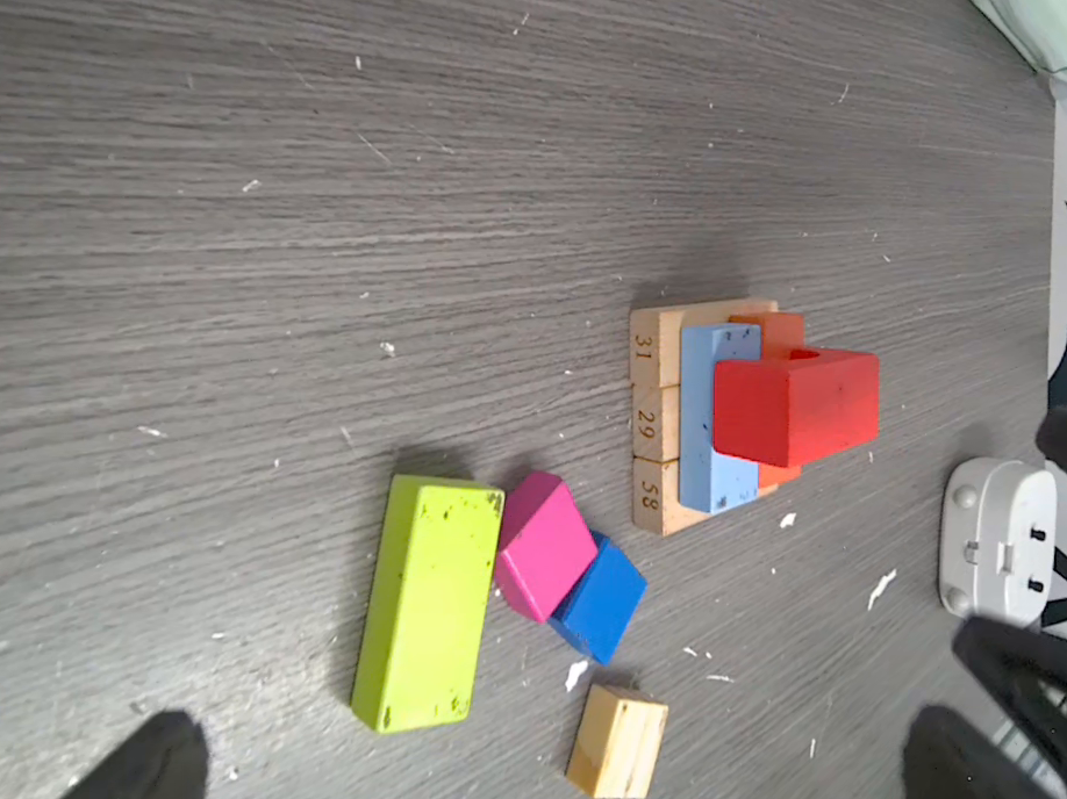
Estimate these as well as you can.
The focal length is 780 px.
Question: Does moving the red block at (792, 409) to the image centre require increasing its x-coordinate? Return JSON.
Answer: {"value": "no"}

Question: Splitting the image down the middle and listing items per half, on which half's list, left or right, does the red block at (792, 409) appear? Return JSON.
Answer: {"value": "right"}

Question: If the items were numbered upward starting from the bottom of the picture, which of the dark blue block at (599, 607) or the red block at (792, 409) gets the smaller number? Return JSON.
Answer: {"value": "the dark blue block"}

